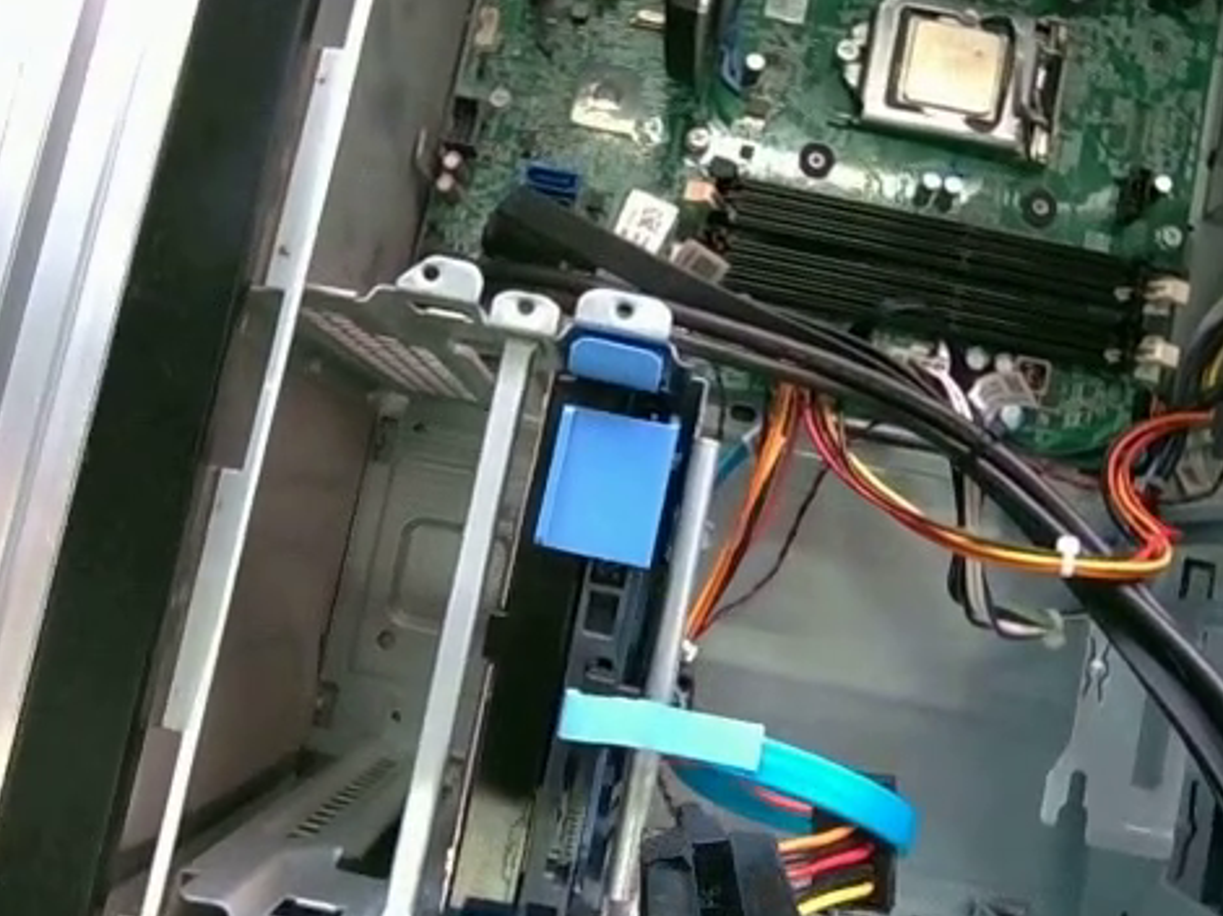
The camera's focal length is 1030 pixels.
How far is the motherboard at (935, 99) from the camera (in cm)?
34.1
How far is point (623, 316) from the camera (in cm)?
19.0
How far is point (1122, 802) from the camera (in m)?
0.279
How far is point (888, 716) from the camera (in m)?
0.338
